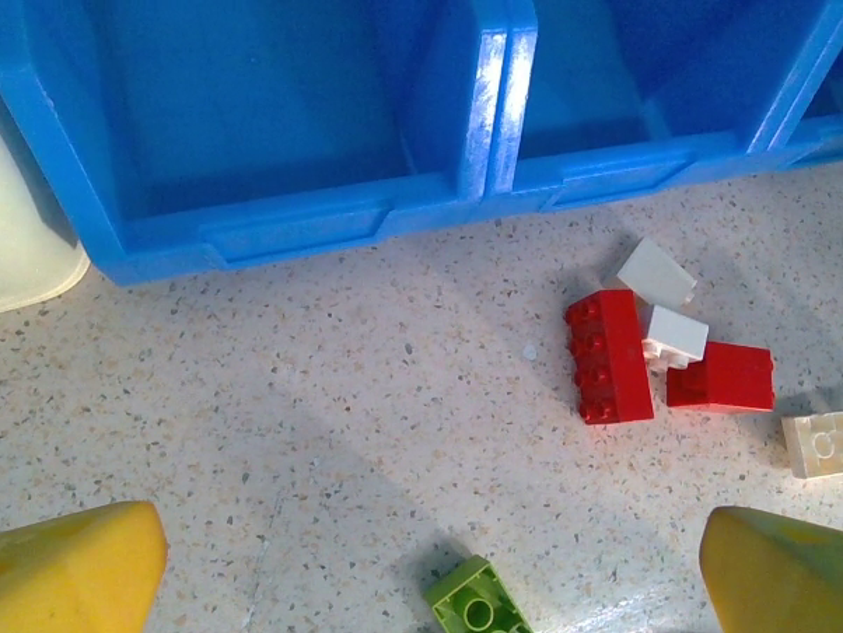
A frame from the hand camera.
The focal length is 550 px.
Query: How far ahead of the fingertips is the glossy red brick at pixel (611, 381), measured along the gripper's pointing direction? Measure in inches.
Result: 6.0 in
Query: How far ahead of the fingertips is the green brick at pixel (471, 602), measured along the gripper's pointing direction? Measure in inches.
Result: 3.3 in
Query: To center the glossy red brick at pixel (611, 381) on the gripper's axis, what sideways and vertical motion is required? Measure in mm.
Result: 84 mm to the right and 63 mm down
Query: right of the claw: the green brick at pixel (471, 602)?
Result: yes
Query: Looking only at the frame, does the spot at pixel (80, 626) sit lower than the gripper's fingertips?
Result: yes
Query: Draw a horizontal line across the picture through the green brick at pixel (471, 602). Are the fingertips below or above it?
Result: above
